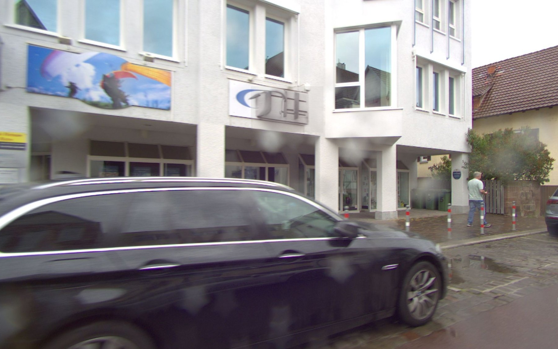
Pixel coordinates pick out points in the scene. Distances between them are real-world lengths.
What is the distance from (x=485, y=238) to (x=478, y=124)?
58.2ft

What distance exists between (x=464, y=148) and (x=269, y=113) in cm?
1111

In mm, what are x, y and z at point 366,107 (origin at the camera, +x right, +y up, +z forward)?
(2836, 2104, 9906)

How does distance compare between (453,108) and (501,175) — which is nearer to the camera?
(501,175)

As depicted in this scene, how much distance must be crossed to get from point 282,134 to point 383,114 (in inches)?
135

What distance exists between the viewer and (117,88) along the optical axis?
23.9ft

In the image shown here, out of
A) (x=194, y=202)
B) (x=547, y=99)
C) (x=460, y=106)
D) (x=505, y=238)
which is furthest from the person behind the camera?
(x=547, y=99)

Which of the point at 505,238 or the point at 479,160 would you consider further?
the point at 479,160

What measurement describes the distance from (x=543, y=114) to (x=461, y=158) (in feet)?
31.0

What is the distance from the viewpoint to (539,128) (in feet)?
63.8

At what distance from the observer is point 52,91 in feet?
21.6

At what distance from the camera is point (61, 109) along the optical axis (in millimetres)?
7204

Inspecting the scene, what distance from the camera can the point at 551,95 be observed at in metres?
18.6

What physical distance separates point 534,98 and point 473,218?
570 inches

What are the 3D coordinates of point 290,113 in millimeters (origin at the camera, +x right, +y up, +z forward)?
(365, 1832, 9443)

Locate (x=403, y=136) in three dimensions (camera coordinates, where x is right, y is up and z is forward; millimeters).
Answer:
(5106, 1487, 12414)

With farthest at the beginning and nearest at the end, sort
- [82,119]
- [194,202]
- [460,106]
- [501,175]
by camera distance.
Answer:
[460,106] → [501,175] → [82,119] → [194,202]

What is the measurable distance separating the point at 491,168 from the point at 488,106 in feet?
31.3

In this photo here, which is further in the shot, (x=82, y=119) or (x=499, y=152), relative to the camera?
(x=499, y=152)

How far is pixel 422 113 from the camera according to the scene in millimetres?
13087

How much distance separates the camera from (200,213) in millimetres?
3340

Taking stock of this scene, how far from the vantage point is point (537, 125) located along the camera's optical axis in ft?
64.0

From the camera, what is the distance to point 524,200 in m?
15.0
